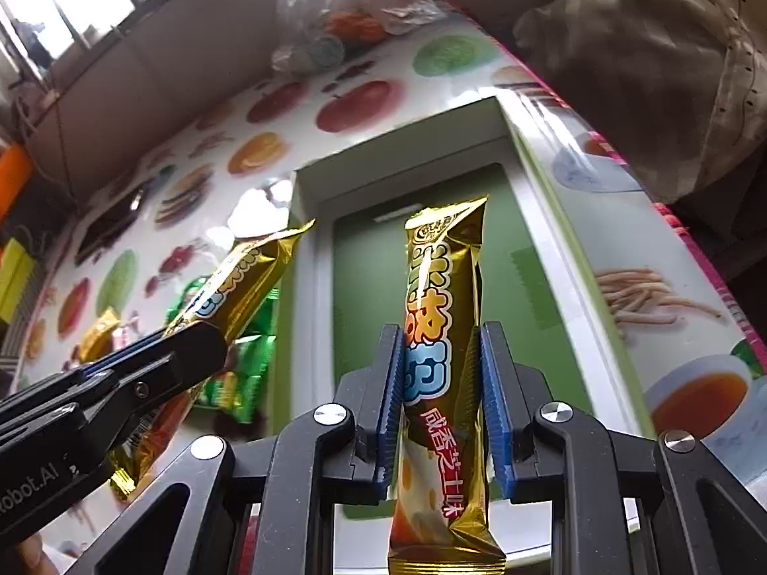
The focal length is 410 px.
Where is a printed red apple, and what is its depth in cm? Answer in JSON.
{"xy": [359, 106], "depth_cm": 37.8}
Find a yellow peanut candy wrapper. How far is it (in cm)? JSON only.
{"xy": [444, 542], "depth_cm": 8.3}
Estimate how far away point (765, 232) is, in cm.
47.7
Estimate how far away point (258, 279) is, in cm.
14.8
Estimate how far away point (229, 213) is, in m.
0.34
